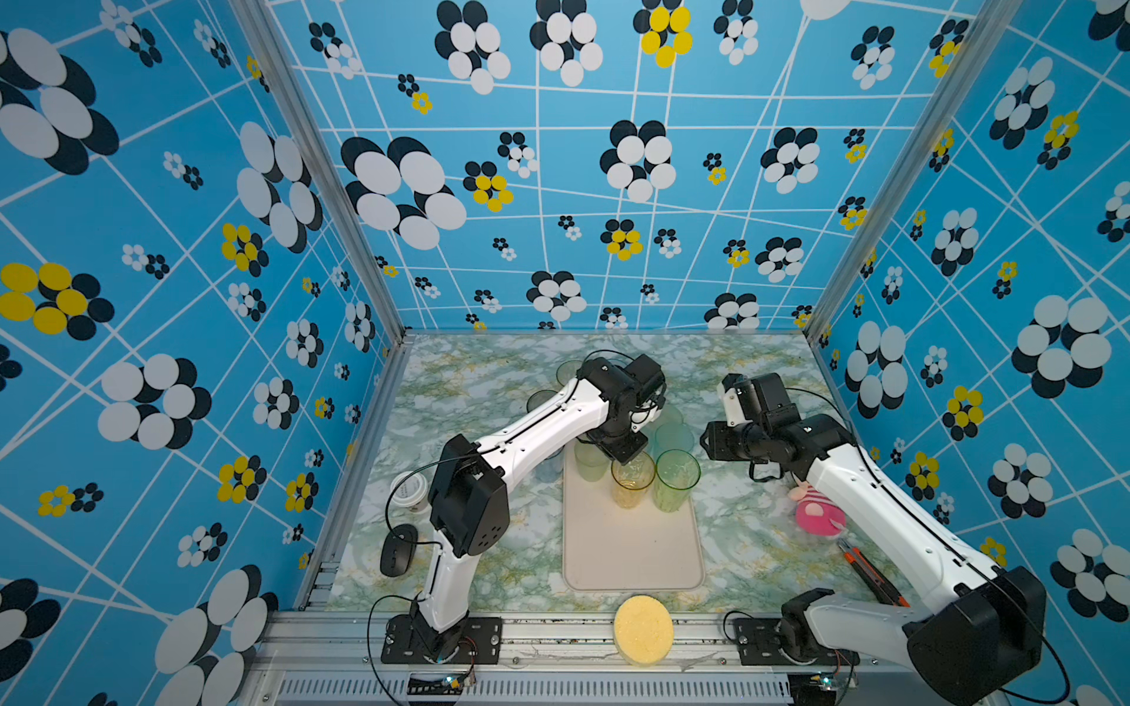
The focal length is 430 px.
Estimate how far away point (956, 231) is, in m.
0.798
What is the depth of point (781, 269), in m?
1.110
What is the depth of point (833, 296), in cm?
113.3
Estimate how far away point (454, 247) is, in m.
1.069
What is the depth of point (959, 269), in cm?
79.3
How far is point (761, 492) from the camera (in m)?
0.926
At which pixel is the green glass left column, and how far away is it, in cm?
(674, 467), 84.5 cm
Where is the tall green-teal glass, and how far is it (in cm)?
(677, 435), 88.3 cm
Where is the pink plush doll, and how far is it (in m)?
(816, 513), 0.830 m
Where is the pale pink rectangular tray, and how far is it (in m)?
(612, 546), 0.844 m
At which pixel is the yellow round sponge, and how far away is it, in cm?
(644, 633), 73.2 cm
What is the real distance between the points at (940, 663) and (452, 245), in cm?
109.3
